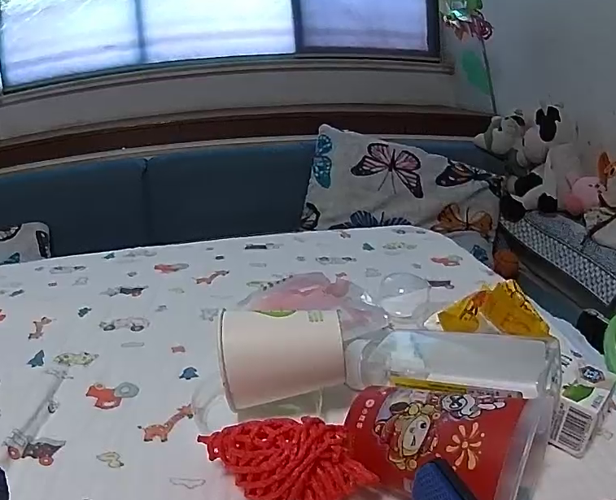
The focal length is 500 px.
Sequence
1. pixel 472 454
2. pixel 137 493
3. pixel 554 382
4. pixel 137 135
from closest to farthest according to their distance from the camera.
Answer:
pixel 472 454, pixel 137 493, pixel 554 382, pixel 137 135

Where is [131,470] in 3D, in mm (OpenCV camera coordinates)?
(-113, 145, 292)

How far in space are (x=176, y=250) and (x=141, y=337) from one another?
0.26m

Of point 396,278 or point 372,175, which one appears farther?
point 372,175

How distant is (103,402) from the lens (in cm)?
36.1

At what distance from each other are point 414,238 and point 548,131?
918 millimetres

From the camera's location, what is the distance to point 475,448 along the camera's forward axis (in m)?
0.23

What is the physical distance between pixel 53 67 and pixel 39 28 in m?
0.21

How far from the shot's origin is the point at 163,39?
6.600ft

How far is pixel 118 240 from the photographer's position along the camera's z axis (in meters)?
1.40

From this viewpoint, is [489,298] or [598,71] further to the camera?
[598,71]

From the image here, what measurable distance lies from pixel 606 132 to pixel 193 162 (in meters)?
1.24

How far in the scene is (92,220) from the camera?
1378mm

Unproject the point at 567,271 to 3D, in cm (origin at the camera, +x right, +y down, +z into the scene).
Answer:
(69.2, 3.1, 120.2)

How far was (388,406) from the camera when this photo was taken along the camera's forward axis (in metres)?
0.28

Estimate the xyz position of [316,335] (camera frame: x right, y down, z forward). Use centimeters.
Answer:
(0.6, 5.6, 33.0)

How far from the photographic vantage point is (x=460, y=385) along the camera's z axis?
0.30 metres

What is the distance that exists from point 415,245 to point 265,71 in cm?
155.7

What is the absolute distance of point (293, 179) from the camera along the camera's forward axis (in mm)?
1462

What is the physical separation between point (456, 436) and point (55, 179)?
1410 mm

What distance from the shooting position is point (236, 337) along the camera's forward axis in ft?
1.07

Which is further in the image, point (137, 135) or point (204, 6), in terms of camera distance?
point (204, 6)

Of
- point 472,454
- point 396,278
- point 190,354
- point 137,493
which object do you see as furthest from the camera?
point 396,278
